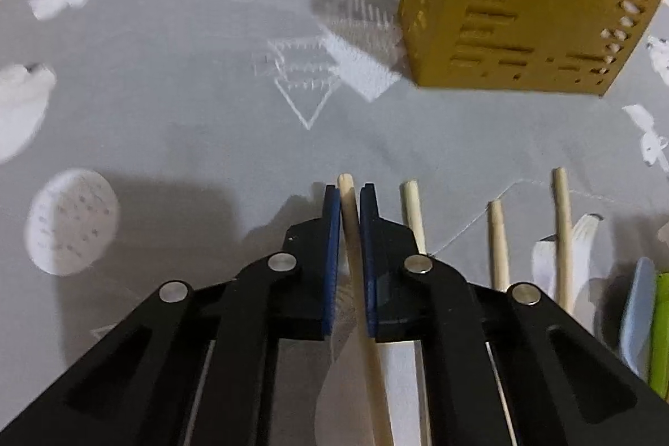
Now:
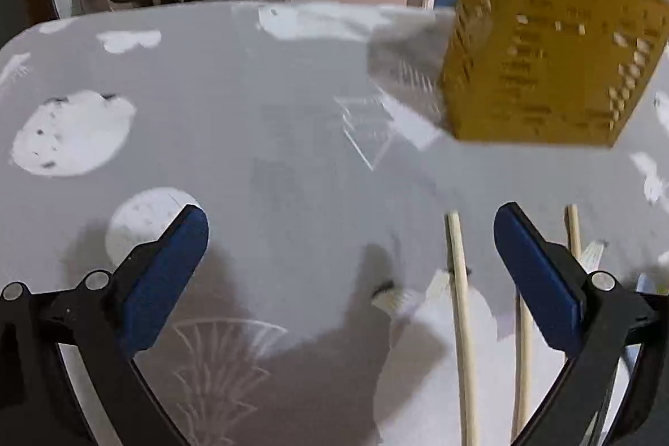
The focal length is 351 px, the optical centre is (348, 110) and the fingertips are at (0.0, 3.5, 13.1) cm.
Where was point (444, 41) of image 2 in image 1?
out of view
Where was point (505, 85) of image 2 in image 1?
[476, 20]
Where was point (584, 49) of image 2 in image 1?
out of view
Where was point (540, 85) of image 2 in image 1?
[520, 19]
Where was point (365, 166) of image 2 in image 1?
[300, 125]
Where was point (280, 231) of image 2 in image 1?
[195, 213]
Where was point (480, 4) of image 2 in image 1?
out of view
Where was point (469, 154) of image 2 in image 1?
[432, 106]
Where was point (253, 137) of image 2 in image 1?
[172, 97]
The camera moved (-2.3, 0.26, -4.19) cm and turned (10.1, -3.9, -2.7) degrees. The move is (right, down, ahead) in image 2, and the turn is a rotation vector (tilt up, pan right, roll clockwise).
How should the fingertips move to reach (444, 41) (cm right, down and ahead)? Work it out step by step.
Match in image 1: out of view, so can't triangulate
Estimated depth ≈ 32.2 cm
Right of the camera ≈ 9.2 cm
Down from the camera ≈ -6.6 cm
From the fingertips = (right, down, depth) - fingertips = (9.2, -6.6, 32.2) - (0.0, 3.5, 13.1) = (9.2, -10.1, 19.1) cm
Between the fingers? no
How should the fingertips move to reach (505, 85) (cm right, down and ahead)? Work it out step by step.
Match in image 1: (476, 20)
Lens distortion: small
With the camera's turn undone = (476, 20) rotated by (-10.1, 3.9, 2.7) degrees = (503, 89)
Shift in y = 89 - 85 = 4 px, too small to triangulate
Estimated depth ≈ 20.3 cm
Right of the camera ≈ 9.8 cm
Down from the camera ≈ -1.5 cm
From the fingertips = (right, down, depth) - fingertips = (9.8, -1.5, 20.3) - (0.0, 3.5, 13.1) = (9.8, -5.0, 7.2) cm
Between the fingers? no
